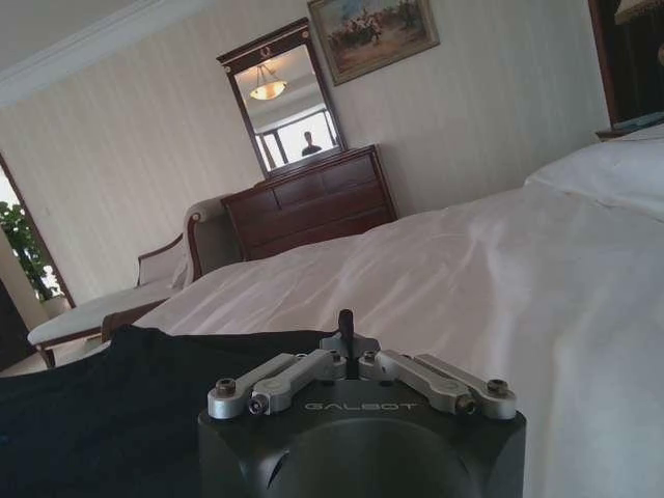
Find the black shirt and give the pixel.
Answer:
[105,398]

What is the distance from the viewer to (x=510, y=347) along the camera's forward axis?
0.396 meters

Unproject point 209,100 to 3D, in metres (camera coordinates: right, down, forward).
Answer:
(-0.947, -1.217, 3.234)

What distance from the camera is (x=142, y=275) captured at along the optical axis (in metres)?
3.600

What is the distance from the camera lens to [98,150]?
3513mm

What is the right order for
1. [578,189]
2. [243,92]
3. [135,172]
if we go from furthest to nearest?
[135,172] → [243,92] → [578,189]

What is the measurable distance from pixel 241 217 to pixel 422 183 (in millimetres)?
1401

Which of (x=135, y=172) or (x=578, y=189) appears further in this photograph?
(x=135, y=172)

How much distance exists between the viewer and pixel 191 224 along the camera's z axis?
2732 millimetres

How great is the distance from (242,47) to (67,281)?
9.147ft

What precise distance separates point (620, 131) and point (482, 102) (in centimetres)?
144.4

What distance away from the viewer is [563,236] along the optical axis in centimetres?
60.3

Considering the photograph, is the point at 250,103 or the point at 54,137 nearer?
the point at 250,103

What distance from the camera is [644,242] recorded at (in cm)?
51.0

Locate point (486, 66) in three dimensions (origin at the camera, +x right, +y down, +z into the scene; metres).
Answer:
(1.120, -1.309, 2.846)

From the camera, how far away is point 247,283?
103.2 centimetres

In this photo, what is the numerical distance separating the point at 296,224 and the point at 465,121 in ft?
4.757

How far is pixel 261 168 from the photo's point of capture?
3262 millimetres
